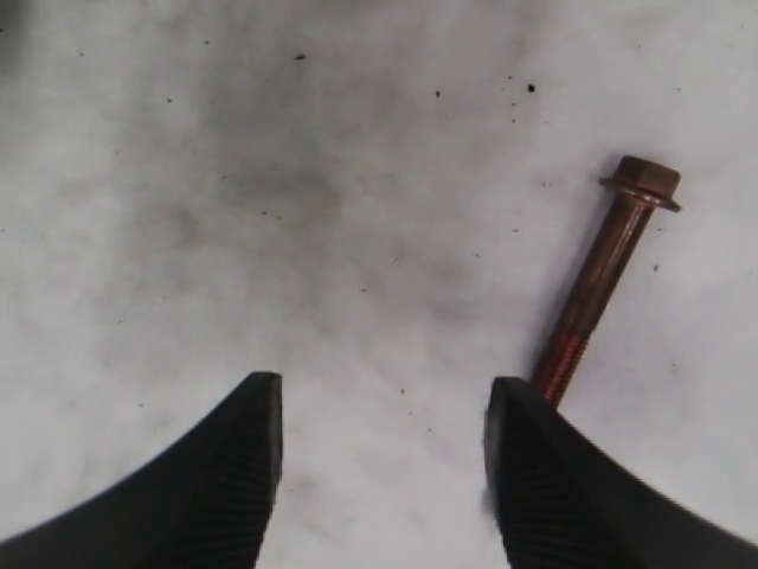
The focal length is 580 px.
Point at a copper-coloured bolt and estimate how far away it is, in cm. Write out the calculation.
Pixel: (605, 274)
Endpoints: (535, 362), (658, 165)
Apparent span = √((658 − 535)² + (362 − 165)²) = 232 px
Actual span ≈ 6.1 cm
Depth = focal length × actual span ÷ apparent span = 580 × 6.1 ÷ 232 = 15.2 cm
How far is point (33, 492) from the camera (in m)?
0.185
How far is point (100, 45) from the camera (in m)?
0.163
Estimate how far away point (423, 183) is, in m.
0.161
